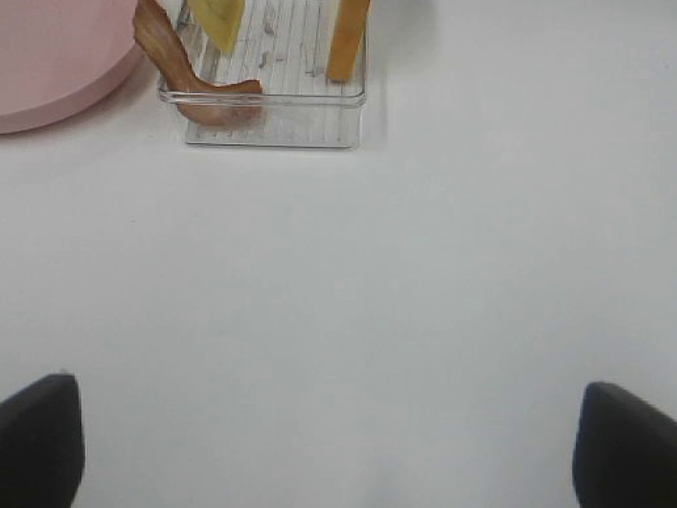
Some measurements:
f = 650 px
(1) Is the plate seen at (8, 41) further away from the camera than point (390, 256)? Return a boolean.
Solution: True
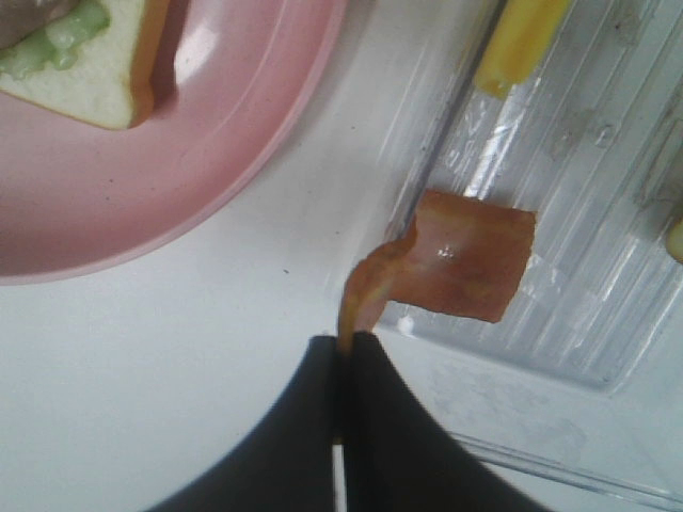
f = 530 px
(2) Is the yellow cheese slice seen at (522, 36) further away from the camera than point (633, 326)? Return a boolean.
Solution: False
